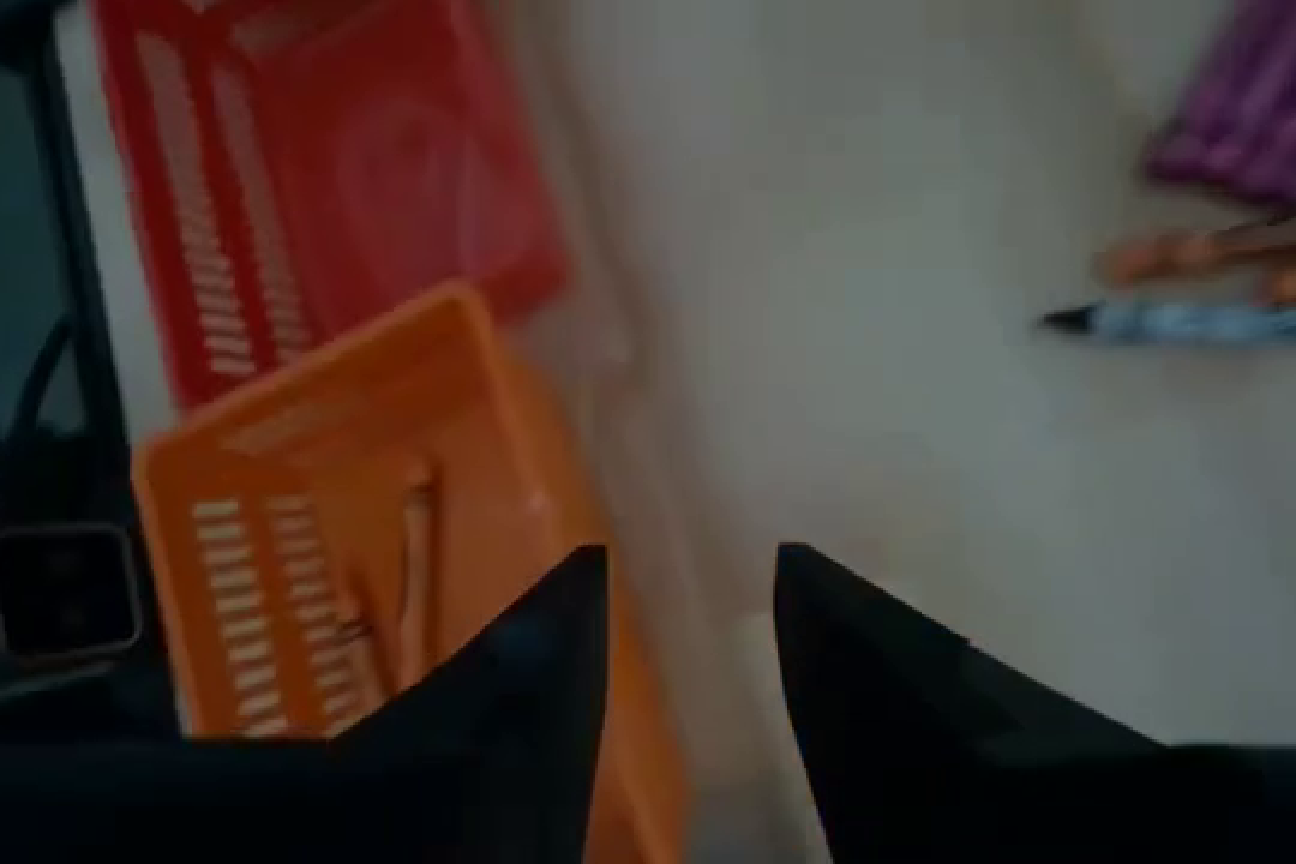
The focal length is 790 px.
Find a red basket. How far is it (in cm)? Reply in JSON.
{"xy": [322, 142], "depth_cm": 26.9}
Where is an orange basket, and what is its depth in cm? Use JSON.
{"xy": [270, 488], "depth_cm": 23.8}
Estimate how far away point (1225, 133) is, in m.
0.180
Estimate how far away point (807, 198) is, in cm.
21.5
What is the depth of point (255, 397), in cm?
19.9
